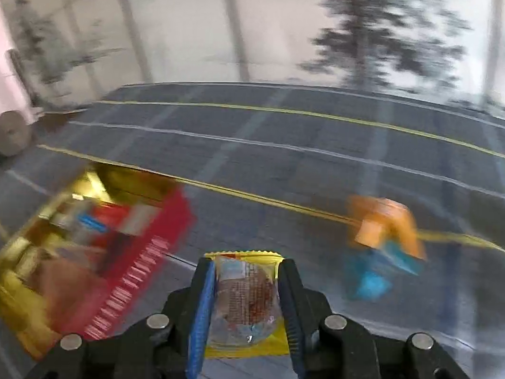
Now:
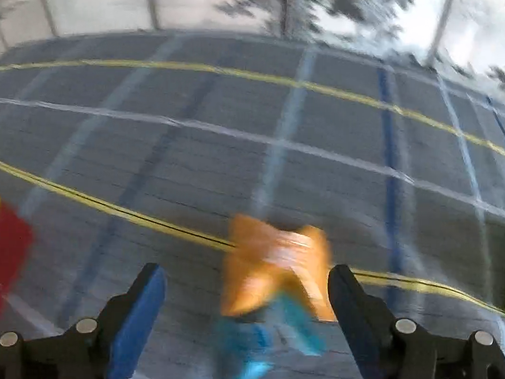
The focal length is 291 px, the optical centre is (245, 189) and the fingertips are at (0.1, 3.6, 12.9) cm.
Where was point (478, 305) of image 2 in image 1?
out of view
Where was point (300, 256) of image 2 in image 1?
[401, 214]
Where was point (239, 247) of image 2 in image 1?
[354, 215]
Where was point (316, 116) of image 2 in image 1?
[393, 145]
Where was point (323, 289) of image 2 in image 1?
[413, 235]
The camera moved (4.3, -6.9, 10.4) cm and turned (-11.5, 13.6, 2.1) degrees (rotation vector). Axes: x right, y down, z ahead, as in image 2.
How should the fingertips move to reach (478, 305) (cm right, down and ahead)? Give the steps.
Same point in image 1: out of view, so can't triangulate
Depth by eye ~ 14.4 cm
Right of the camera ~ 16.5 cm
Down from the camera ~ 8.2 cm
Offset = (right, down, depth) - fingertips = (16.5, 8.2, 14.4) - (0.1, 3.6, 12.9) = (16.4, 4.6, 1.5) cm
Between the fingers? no
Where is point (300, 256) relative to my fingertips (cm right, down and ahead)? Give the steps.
Same point in image 1: (401, 214)
Lens distortion: large, but it has little effect on this depth
Without the rotation = (401, 214) rotated by (11.5, -13.6, -2.1) degrees = (321, 151)
Shift in y = 151 - 256 = -105 px
Pixels from centre = 151 - 189 = -38 px
Depth = (focal length * move down - pixels from centre * move ahead) / shift = (291 * (-6.9) - (-38) * 10.4) / (-105) = (-2007.9 - (-395.2)) / (-105) = -1612.7 / (-105) = 15.4 cm
Right of the camera ~ 3.0 cm
Down from the camera ~ 3.7 cm
Offset = (right, down, depth) - fingertips = (3.0, 3.7, 15.4) - (0.1, 3.6, 12.9) = (2.9, 0.1, 2.5) cm
Between the fingers? no
